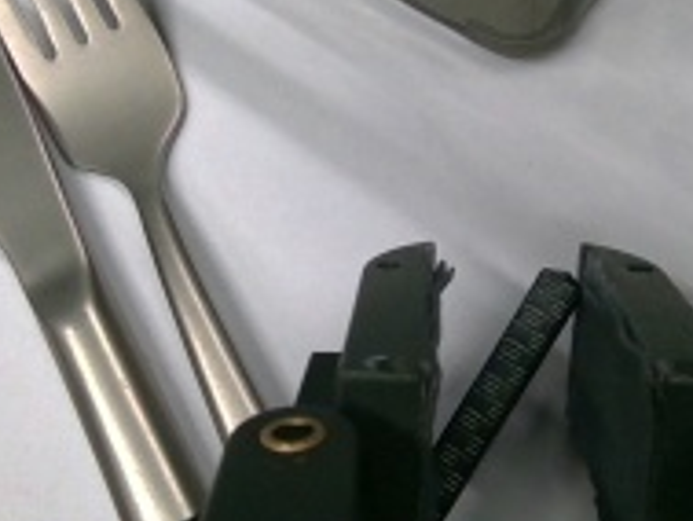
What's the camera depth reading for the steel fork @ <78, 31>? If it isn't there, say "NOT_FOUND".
0.144 m
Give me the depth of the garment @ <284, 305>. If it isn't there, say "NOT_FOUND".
NOT_FOUND
